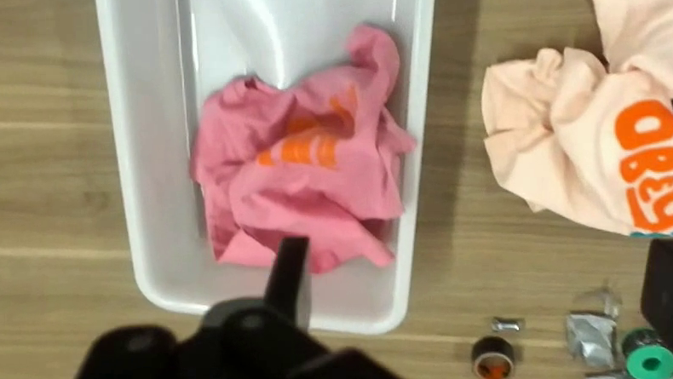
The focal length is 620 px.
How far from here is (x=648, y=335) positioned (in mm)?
673

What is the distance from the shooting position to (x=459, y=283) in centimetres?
69.5

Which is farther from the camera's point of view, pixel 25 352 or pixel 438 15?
pixel 25 352

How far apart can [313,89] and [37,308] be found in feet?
1.649

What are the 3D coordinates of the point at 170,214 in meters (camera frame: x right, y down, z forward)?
(-0.172, 0.026, 0.661)

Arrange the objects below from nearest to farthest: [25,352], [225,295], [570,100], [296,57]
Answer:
[570,100] < [296,57] < [225,295] < [25,352]

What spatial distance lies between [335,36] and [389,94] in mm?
100

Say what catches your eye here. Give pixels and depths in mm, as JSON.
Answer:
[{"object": "white basket", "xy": [142, 119], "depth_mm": 586}, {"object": "pink shirt", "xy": [324, 179], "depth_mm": 548}]

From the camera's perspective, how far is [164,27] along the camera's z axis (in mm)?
601

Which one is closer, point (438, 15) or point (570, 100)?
point (570, 100)

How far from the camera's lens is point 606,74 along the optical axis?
50.3 centimetres

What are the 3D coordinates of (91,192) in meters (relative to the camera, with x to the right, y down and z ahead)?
(-0.281, 0.003, 0.731)

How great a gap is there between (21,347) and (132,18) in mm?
542

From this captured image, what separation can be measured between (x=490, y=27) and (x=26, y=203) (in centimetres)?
56.5

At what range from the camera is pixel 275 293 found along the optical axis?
13.1 centimetres

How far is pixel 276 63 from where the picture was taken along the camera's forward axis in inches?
24.15

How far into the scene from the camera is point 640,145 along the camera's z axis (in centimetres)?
51.3

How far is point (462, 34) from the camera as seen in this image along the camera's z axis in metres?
0.568
